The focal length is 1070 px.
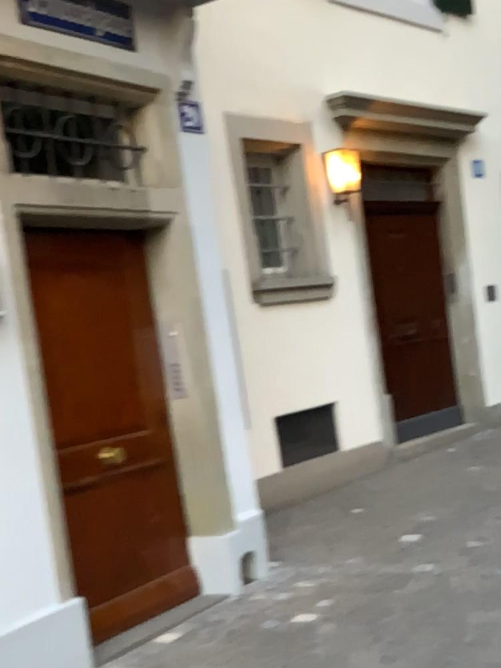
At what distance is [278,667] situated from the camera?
405 cm

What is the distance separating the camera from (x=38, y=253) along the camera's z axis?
4.76 meters

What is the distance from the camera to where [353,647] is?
4.17 metres

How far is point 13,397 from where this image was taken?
13.9 feet

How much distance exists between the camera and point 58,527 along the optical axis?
452cm

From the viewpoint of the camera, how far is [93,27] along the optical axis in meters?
4.87

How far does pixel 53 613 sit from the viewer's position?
13.9ft
